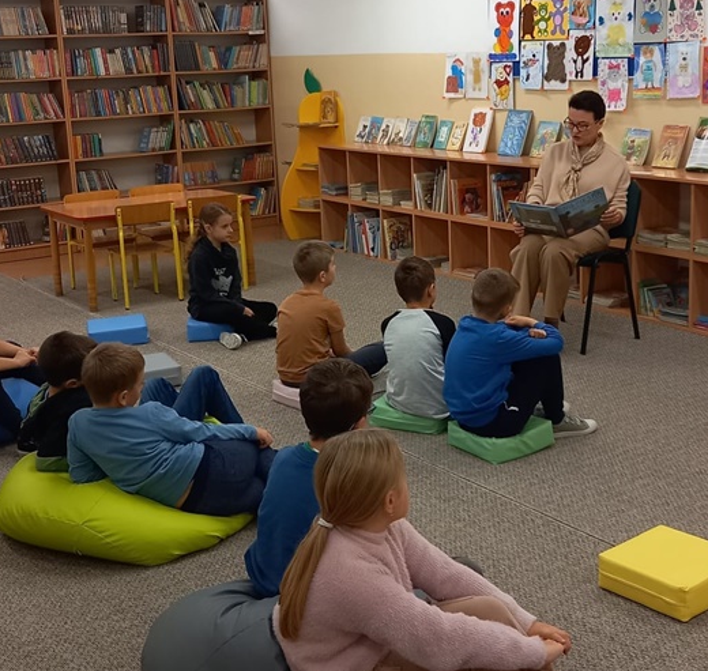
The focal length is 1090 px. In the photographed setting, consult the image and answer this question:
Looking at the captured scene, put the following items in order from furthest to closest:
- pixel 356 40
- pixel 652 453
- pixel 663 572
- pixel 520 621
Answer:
pixel 356 40
pixel 652 453
pixel 663 572
pixel 520 621

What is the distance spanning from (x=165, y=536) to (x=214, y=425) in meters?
0.44

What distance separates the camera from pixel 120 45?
9469 millimetres

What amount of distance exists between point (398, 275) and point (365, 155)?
4401 millimetres

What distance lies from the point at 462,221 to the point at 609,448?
11.4 feet

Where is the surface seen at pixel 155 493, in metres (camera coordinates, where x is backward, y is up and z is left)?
(-3.50, -0.51, 0.64)

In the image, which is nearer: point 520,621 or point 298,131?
point 520,621

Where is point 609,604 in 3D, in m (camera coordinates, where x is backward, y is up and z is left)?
(-3.10, -0.77, -0.73)

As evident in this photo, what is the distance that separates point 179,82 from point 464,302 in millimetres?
4149

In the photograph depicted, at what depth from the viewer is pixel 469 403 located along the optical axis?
13.9ft

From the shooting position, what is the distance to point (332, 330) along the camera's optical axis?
16.2 feet

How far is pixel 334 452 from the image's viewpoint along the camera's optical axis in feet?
7.05

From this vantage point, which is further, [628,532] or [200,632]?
[628,532]

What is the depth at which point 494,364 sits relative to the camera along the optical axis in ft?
13.6

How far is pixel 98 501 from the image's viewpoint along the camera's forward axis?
348cm

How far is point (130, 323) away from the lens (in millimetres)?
6261

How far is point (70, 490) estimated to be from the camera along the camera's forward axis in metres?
3.54

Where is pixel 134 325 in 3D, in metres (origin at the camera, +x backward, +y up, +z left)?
(-6.23, 0.05, 1.25)

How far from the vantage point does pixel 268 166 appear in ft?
33.5

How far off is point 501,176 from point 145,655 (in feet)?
17.3

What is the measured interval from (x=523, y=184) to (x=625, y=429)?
123 inches

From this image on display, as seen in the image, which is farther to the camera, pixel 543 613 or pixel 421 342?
pixel 421 342

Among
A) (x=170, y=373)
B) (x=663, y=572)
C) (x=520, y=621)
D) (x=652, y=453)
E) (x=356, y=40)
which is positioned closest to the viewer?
(x=520, y=621)
